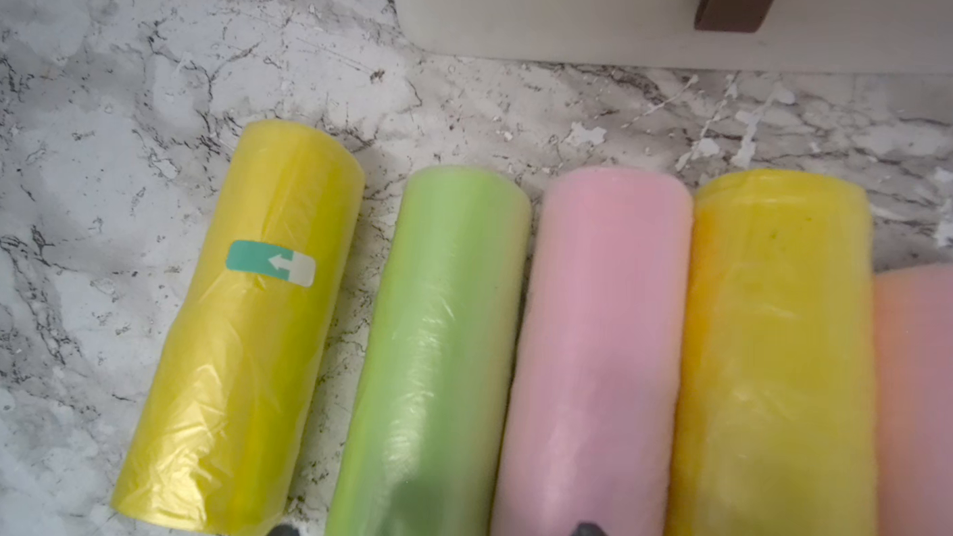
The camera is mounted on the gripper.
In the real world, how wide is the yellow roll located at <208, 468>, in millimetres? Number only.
47

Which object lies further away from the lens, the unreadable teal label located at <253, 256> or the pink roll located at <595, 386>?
unreadable teal label

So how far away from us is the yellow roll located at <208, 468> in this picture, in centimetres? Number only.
13.2

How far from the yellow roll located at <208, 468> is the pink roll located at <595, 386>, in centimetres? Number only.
11.3

